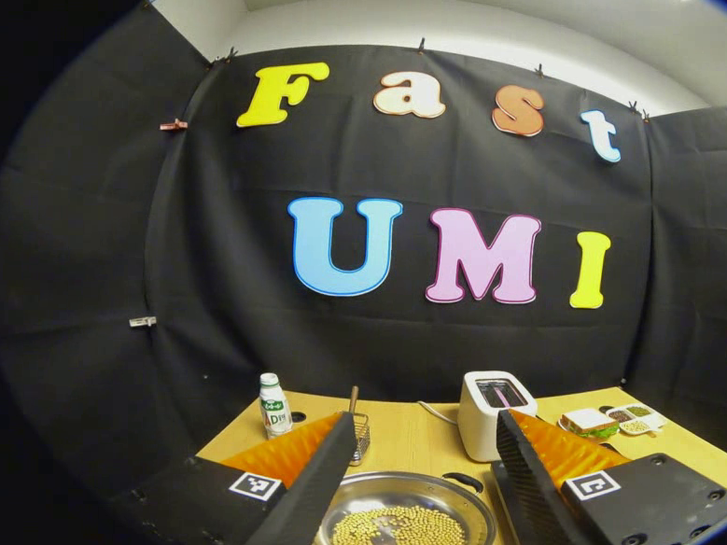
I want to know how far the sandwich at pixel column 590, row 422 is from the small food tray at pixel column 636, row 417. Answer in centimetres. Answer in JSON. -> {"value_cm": 16.8}
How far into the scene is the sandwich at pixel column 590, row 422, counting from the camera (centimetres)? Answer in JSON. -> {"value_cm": 44.5}
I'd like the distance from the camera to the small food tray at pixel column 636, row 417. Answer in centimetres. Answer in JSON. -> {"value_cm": 41.6}
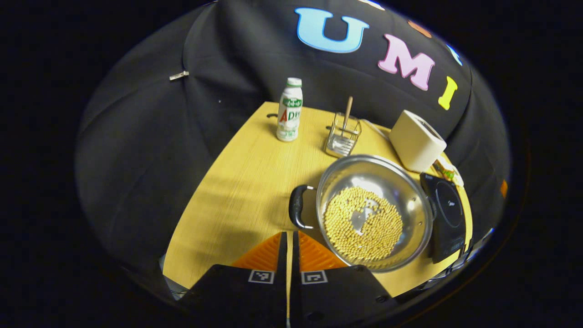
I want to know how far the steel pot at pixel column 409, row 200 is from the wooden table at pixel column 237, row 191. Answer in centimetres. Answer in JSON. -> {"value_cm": 39.5}
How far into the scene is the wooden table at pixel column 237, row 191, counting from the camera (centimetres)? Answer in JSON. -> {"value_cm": 27.6}
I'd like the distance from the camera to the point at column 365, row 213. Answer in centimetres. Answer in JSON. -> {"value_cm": 26.7}
